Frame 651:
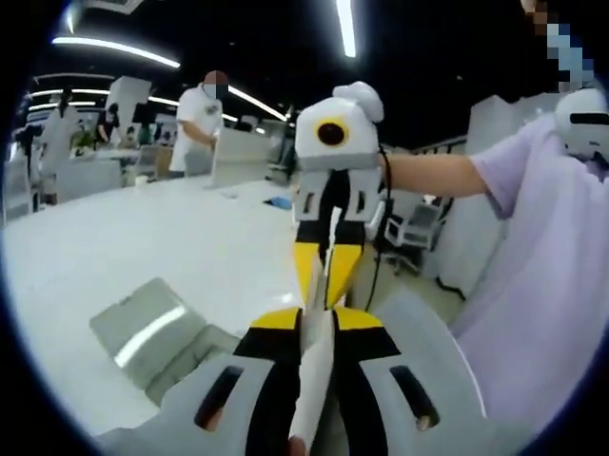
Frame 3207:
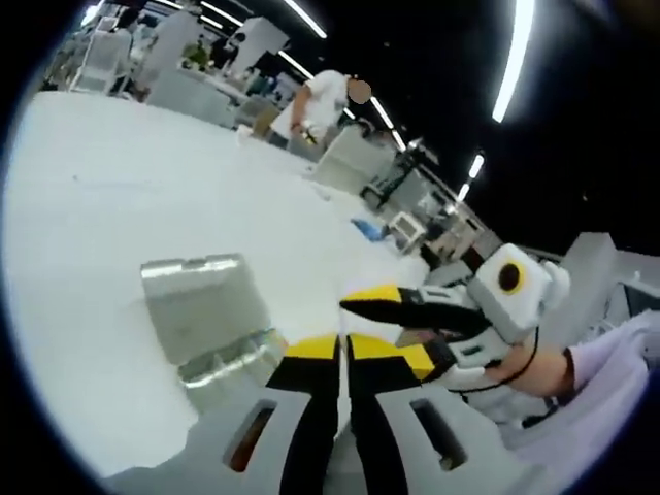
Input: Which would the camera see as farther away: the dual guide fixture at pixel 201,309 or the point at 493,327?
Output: The dual guide fixture at pixel 201,309.
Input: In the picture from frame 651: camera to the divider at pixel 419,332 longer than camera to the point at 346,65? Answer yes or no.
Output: No.
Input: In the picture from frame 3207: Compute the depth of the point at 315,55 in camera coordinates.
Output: 12.5 ft.
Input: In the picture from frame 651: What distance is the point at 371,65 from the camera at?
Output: 8.7 ft.
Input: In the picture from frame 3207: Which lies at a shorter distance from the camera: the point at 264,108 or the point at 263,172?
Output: The point at 263,172.
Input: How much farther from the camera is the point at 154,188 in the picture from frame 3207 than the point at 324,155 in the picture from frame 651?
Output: 0.5 ft.
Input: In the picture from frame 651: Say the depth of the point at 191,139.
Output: 3.9 ft.
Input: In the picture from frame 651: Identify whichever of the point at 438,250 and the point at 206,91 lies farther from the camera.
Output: The point at 438,250.
